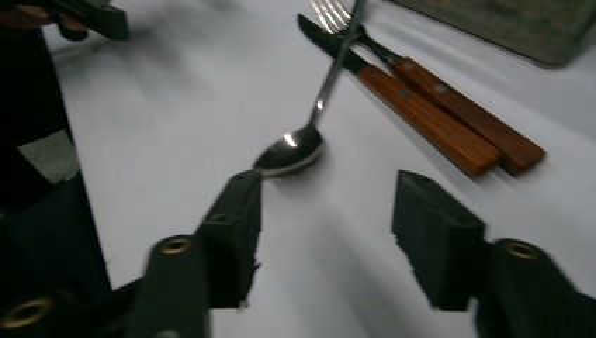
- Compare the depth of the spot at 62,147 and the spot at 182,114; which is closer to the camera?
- The spot at 182,114.
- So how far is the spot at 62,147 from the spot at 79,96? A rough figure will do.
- About 1278 millimeters.
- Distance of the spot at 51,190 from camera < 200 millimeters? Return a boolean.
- False
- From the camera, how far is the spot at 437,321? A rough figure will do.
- About 119 millimeters.
